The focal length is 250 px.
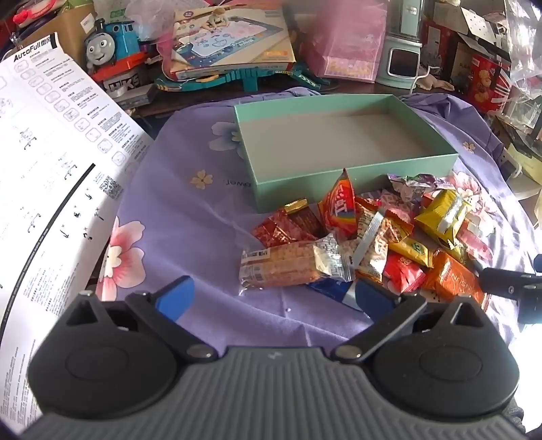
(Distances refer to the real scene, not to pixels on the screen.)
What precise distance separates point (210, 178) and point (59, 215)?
30.0 centimetres

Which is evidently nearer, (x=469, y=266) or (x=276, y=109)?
(x=469, y=266)

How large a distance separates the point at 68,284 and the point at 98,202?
0.18 m

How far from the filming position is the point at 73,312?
0.07 metres

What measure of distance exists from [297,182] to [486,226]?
1.144ft

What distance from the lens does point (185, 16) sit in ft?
1.66

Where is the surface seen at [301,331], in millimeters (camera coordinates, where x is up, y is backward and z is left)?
(-122, -250, -30)

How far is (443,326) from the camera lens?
0.06 metres

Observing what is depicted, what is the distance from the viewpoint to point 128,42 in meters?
0.48

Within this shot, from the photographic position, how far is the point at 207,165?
427mm

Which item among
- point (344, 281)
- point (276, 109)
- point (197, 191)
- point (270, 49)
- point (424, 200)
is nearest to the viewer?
point (344, 281)

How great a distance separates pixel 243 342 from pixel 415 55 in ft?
2.85

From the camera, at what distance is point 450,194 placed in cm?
31.0

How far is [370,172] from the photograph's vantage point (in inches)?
13.67

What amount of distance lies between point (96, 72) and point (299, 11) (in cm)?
63.1

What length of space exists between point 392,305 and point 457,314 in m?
0.03

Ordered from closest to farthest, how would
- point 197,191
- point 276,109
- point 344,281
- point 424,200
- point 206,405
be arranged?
point 206,405 → point 344,281 → point 424,200 → point 197,191 → point 276,109

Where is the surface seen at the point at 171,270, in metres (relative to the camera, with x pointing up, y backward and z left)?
(-0.068, -0.302, 0.131)

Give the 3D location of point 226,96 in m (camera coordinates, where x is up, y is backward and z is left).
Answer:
(0.317, -0.602, 0.125)

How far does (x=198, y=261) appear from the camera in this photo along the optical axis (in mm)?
310

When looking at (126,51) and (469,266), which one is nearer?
(469,266)

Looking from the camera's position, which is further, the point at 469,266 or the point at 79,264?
the point at 79,264

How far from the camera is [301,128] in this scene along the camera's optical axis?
19.30 inches
